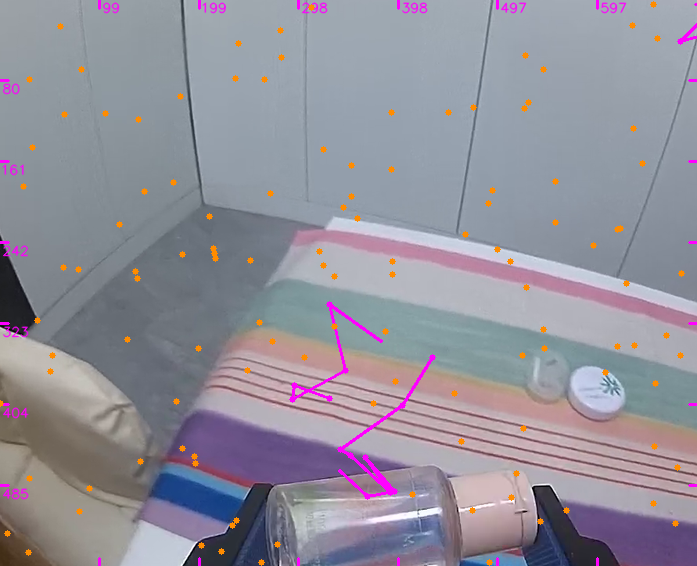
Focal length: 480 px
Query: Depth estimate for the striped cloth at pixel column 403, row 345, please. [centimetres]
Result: The striped cloth at pixel column 403, row 345 appears at a camera distance of 46.4 centimeters.
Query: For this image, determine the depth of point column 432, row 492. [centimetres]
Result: Along the camera's viewing axis, point column 432, row 492 is 9.5 centimeters out.
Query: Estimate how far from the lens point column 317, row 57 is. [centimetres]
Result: The depth of point column 317, row 57 is 124.5 centimeters.
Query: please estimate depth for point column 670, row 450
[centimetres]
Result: From the viewpoint of this photo, point column 670, row 450 is 35.3 centimeters away.
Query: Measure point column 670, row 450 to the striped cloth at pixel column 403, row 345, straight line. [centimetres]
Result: The real-world distance between point column 670, row 450 and the striped cloth at pixel column 403, row 345 is approximately 28.1 centimeters.
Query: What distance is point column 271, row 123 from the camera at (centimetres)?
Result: The range from the camera to point column 271, row 123 is 144.3 centimeters.
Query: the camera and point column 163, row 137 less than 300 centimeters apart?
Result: Yes
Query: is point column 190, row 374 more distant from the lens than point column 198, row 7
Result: No
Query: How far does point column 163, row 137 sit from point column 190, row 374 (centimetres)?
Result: distance from point column 190, row 374 to point column 163, row 137 is roughly 85.0 centimeters
